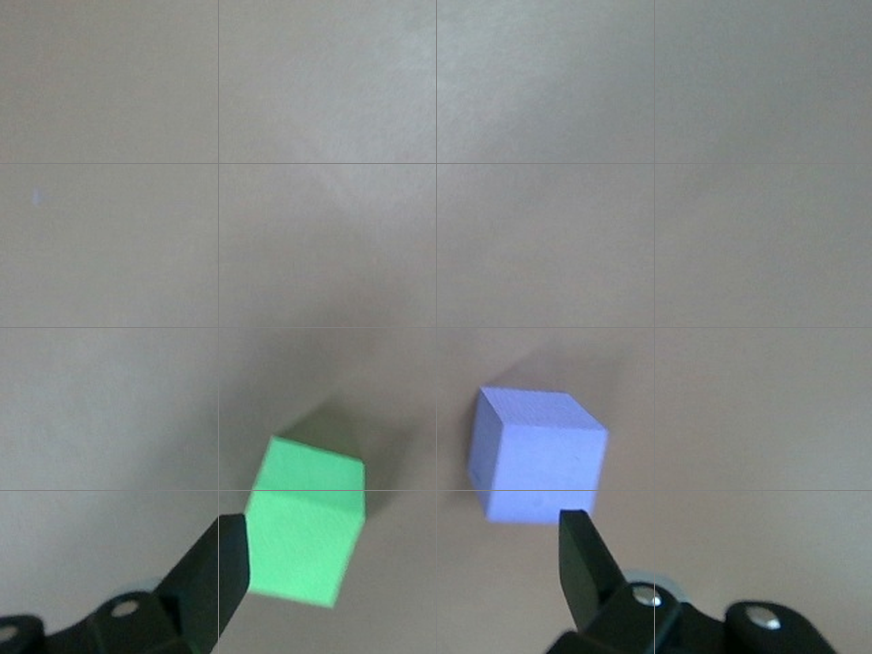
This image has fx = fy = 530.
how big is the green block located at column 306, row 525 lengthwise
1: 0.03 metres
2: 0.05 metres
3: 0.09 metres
3
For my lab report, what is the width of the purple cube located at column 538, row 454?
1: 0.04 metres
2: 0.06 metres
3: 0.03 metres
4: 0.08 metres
4
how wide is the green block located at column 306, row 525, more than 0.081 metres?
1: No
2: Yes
1
